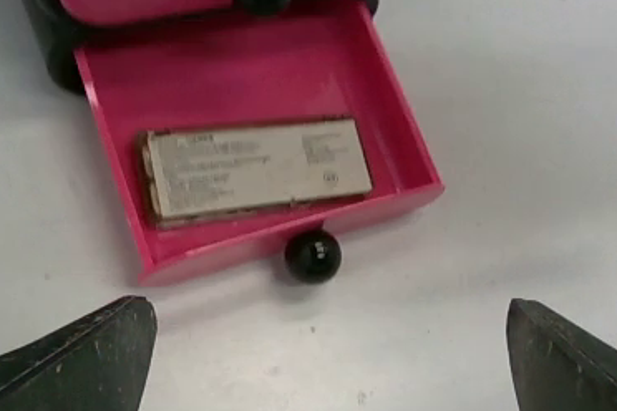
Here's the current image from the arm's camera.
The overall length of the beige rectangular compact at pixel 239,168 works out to 12cm.
